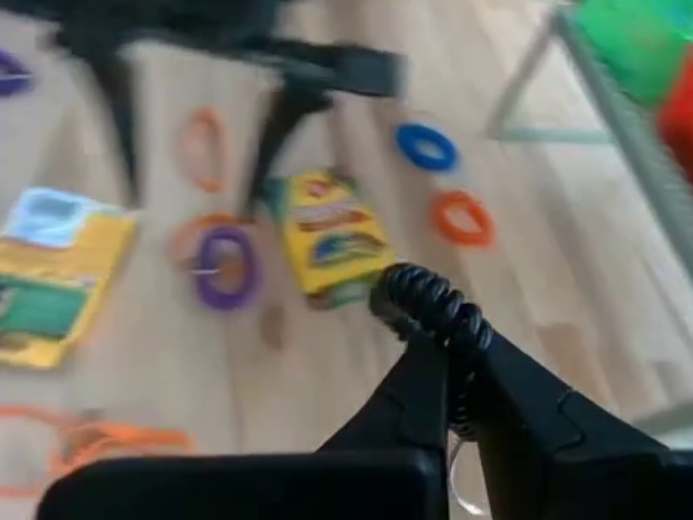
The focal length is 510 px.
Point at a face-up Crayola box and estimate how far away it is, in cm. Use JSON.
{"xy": [340, 252], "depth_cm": 36.7}
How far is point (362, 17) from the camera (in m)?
0.540
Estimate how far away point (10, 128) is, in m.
0.356
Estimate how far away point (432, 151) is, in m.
0.458
